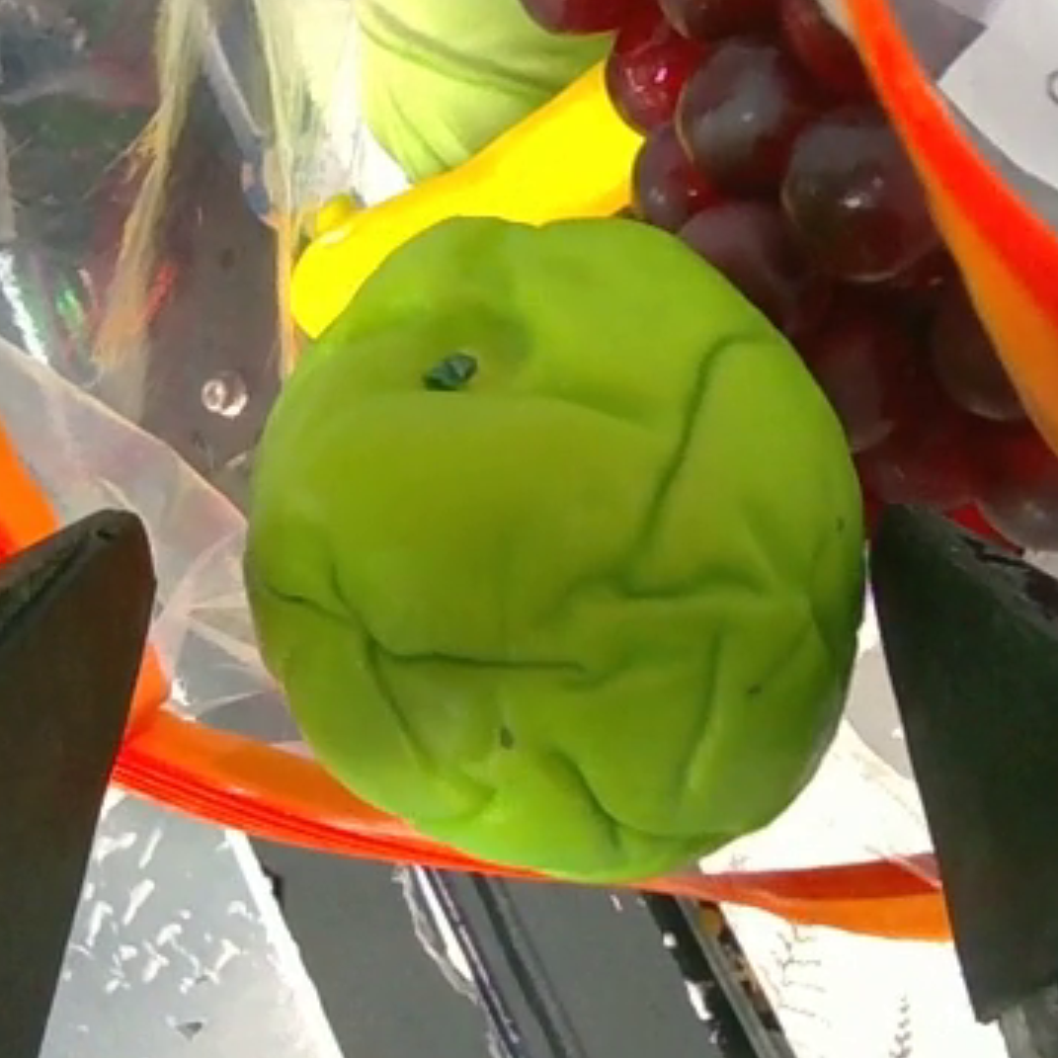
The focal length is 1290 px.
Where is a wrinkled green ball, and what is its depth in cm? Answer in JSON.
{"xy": [552, 567], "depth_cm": 11.3}
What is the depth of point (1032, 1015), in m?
0.104
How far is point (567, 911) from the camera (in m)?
0.342
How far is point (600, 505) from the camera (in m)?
0.114
